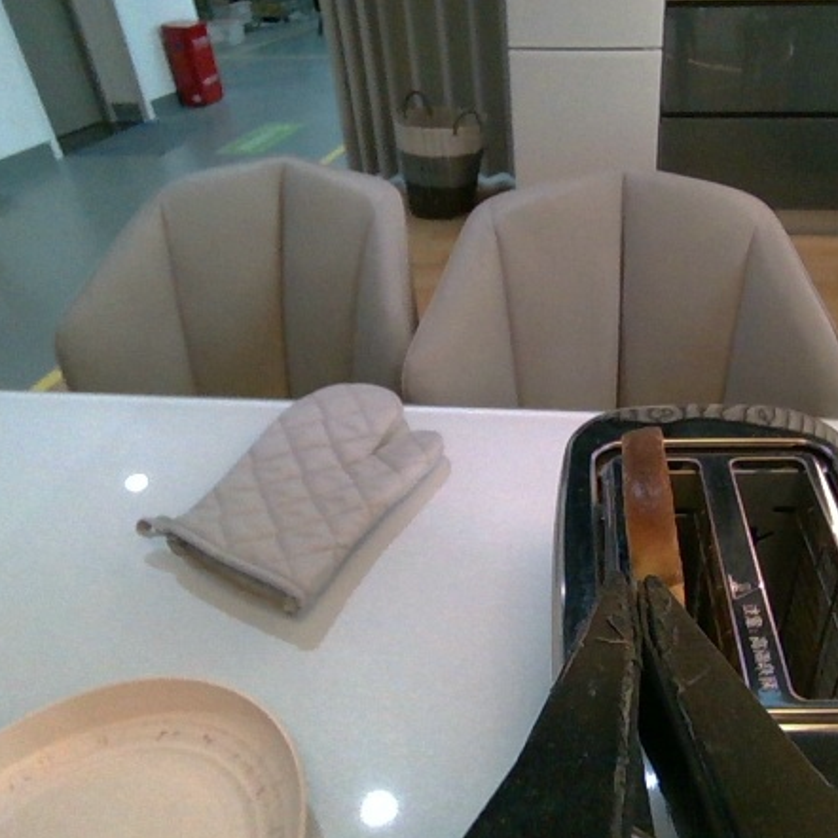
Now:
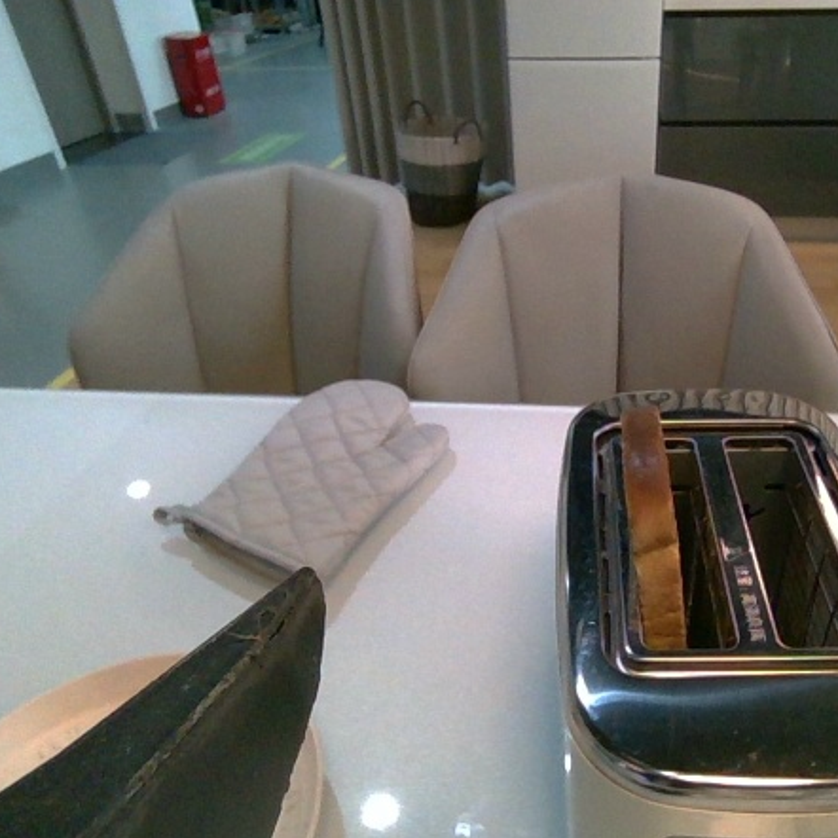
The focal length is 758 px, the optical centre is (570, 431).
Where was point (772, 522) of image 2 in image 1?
[781, 547]
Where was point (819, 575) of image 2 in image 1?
[833, 609]
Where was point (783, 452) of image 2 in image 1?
[794, 474]
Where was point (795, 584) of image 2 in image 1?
[805, 613]
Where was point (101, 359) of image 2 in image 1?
[88, 360]
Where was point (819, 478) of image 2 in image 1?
[833, 503]
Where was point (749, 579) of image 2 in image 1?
[759, 619]
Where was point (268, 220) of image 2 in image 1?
[259, 217]
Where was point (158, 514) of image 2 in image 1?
[141, 526]
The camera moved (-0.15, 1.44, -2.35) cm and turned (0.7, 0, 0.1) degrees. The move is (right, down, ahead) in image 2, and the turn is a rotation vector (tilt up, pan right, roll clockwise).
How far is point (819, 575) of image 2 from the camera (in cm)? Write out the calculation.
Same point in image 1: (833, 609)
Lens distortion: small
Corrected for the turn = (833, 609) rotated by (-0.7, 0, -0.1) degrees = (834, 618)
Parallax in y = 618 - 575 = 43 px
Pixels from centre = 618 - 431 = 187 px
Depth = (focal length * move down - pixels from centre * move ahead) / parallax = (758 * 1.44 - 187 * (-2.35)) / 43 = (1091.52 - (-439.45)) / 43 = 1530.97 / 43 = 35.6 cm
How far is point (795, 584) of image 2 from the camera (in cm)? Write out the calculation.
Same point in image 1: (805, 613)
Lens distortion: small
Corrected for the turn = (805, 613) rotated by (-0.7, 0, -0.1) degrees = (806, 622)
Parallax in y = 622 - 584 = 38 px
Pixels from centre = 622 - 431 = 191 px
Depth = (focal length * move down - pixels from centre * move ahead) / parallax = (758 * 1.44 - 191 * (-2.35)) / 38 = (1091.52 - (-448.85)) / 38 = 1540.37 / 38 = 40.5 cm
